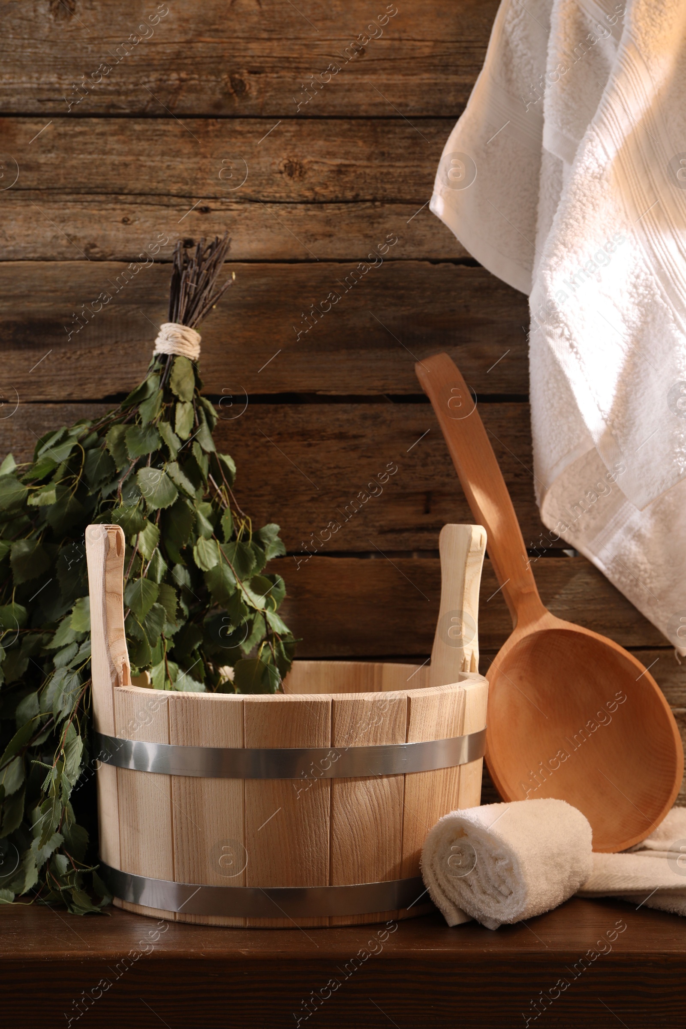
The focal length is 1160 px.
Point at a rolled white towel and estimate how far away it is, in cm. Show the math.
Location: (506, 860)
Opposite edges: (424, 881), (591, 840)
Size in pixels = √((591 - 424)² + (881 - 840)²) = 172 px
Physical size ≈ 11.8 cm
Depth = focal length · physical size / size in pixels = 1160 · 11.8 / 172 = 79.6 cm
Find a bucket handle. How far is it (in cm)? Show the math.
Location: (106, 620)
Opposite edges: (106, 525), (108, 733)
Size in pixels = √((108 - 106)² + (733 - 525)²) = 208 px
Physical size ≈ 14.5 cm
Depth = focal length · physical size / size in pixels = 1160 · 14.5 / 208 = 80.9 cm
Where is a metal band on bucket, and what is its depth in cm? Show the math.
Location: (289, 759)
Opposite edges: (101, 759), (480, 756)
Size in pixels = √((480 - 101)² + (759 - 756)²) = 379 px
Physical size ≈ 25.3 cm
Depth = focal length · physical size / size in pixels = 1160 · 25.3 / 379 = 77.4 cm
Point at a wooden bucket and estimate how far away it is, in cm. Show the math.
Location: (284, 770)
Opposite edges: (99, 813), (485, 723)
Size in pixels = √((485 - 99)² + (813 - 723)²) = 396 px
Physical size ≈ 26.7 cm
Depth = focal length · physical size / size in pixels = 1160 · 26.7 / 396 = 78.2 cm
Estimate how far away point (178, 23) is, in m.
1.052
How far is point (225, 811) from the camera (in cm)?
77.0
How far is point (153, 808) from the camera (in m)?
0.787
